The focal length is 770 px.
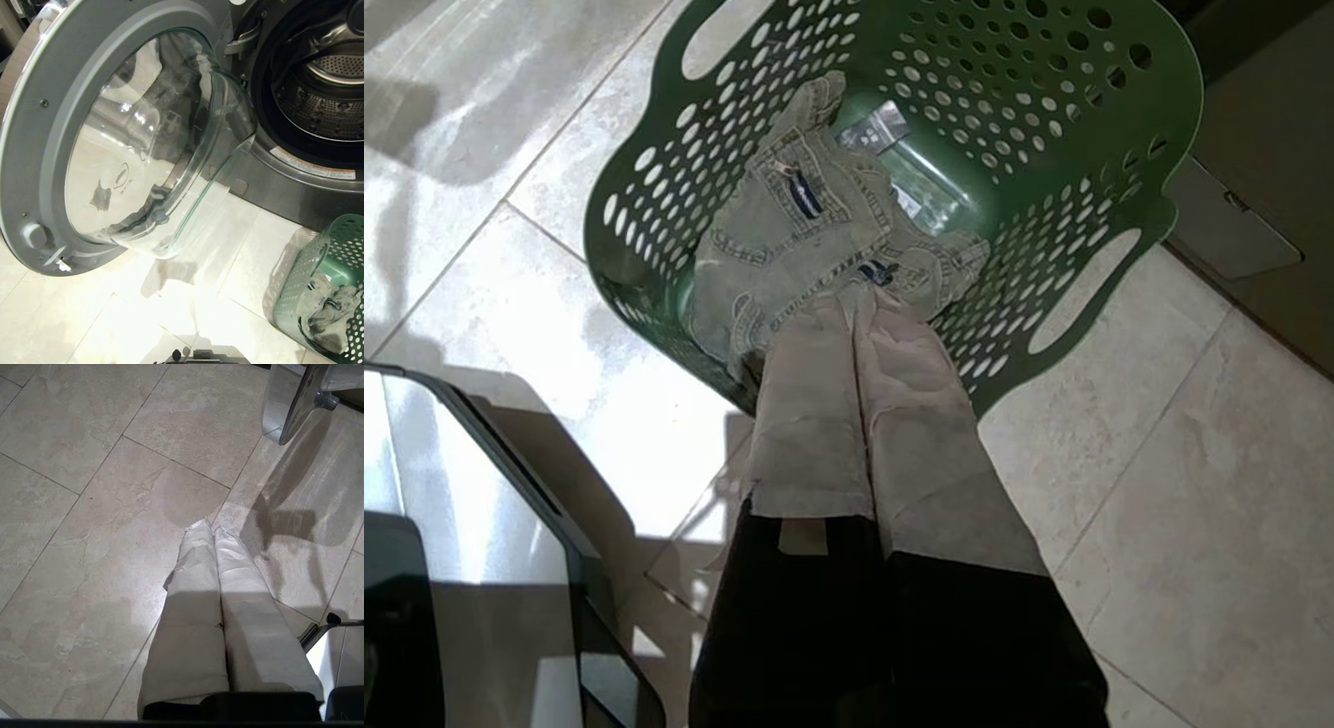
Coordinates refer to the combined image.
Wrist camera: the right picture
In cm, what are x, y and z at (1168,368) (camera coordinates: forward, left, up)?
(82.8, -33.1, -0.4)

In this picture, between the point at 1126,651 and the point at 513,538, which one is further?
the point at 1126,651

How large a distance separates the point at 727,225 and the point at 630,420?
0.21 metres

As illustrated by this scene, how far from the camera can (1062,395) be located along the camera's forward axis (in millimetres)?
808

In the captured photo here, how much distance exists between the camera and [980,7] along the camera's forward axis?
0.60 metres

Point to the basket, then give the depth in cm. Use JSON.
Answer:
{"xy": [1034, 48], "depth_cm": 59.9}

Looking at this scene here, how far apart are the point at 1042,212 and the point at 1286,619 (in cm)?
51.0

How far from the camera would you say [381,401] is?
46.3 cm

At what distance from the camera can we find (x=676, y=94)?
1.493 ft

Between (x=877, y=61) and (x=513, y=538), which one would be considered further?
(x=877, y=61)

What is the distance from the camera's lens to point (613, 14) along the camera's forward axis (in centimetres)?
75.5

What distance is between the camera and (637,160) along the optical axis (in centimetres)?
47.8

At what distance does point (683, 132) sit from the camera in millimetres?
504

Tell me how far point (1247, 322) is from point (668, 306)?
23.98 inches

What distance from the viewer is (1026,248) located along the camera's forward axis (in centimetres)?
66.1

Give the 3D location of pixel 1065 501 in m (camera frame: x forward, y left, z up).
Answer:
(0.802, -0.219, -0.138)

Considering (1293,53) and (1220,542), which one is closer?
(1293,53)

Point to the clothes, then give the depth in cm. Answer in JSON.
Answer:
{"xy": [797, 235], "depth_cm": 71.3}

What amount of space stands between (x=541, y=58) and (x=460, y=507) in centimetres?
48.6
